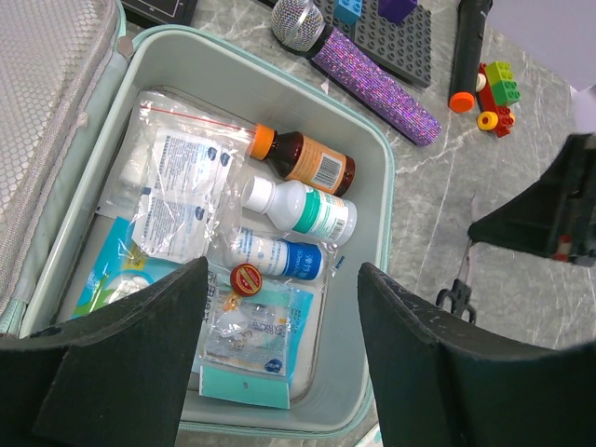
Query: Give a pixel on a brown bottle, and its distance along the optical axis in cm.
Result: 307,160, 32.2 centimetres
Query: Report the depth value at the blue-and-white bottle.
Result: 30.1 centimetres
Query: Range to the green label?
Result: 31.0 centimetres
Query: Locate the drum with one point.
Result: Drum not visible
